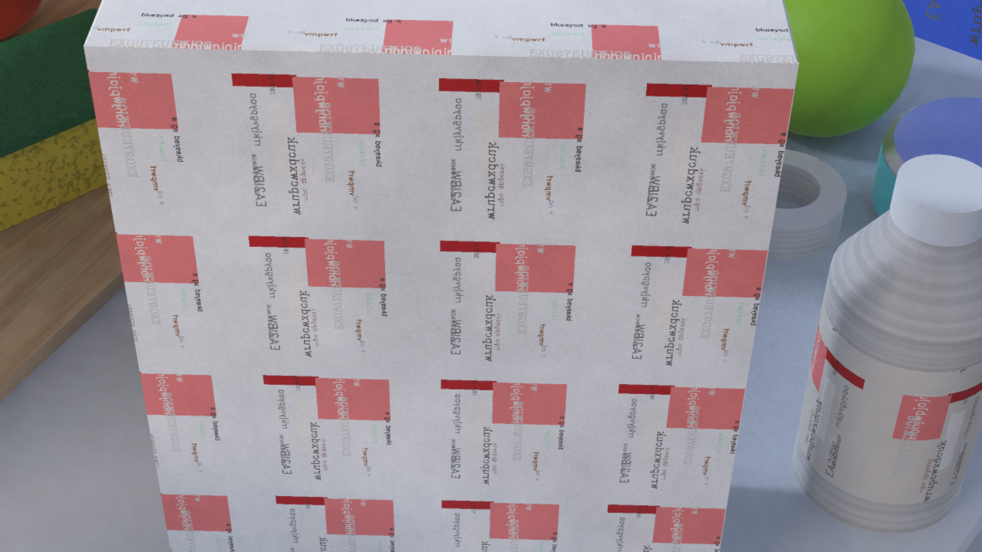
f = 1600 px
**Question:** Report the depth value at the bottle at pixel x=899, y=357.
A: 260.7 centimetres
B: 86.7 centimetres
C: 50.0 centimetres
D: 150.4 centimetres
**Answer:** C

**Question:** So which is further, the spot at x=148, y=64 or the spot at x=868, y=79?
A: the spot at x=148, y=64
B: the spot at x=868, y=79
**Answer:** B

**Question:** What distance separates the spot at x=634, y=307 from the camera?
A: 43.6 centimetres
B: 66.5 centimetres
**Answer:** A

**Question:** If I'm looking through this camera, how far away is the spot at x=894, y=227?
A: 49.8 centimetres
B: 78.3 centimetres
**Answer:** A

